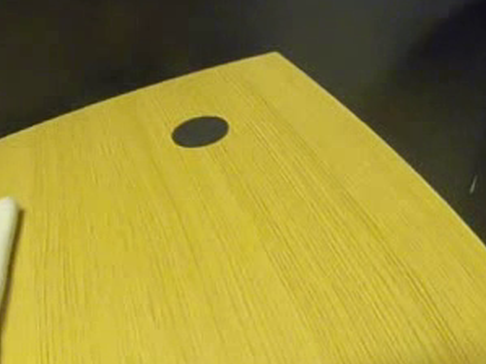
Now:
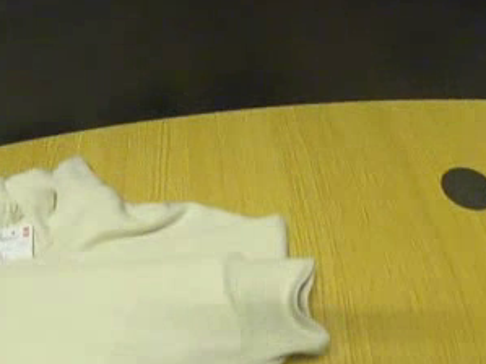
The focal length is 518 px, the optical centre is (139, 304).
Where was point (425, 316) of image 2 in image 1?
[140, 242]
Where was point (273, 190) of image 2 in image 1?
[18, 185]
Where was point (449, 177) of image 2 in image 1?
[182, 128]
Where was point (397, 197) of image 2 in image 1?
[126, 158]
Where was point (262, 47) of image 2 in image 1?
[1, 74]
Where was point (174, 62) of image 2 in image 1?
out of view
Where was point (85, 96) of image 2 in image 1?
out of view
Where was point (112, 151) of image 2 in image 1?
out of view
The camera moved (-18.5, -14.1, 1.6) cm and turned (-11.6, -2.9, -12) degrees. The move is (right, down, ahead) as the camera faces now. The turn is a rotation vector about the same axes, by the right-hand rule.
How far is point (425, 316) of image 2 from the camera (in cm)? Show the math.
In image 1: (140, 242)
Lens distortion: too large to triangulate
Estimated depth ≈ 36.6 cm
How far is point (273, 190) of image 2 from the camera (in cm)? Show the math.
In image 1: (18, 185)
Lens distortion: too large to triangulate
Estimated depth ≈ 46.7 cm
